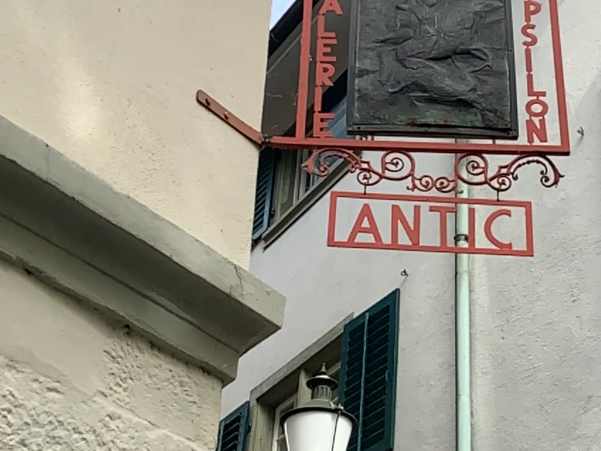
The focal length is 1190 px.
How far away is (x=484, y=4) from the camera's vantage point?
2.86 m

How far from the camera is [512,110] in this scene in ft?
8.88

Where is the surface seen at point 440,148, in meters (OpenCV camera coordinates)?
(0.31, -0.17, 2.64)

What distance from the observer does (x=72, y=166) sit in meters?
2.12

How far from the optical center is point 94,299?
2151 millimetres

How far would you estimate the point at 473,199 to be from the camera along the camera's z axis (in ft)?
8.53

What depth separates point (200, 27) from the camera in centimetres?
268

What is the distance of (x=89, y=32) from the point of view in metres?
2.38

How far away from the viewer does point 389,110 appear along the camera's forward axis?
8.91ft

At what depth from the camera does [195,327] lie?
2.32 meters

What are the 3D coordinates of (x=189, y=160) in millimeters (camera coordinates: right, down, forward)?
(-226, -134, 2495)
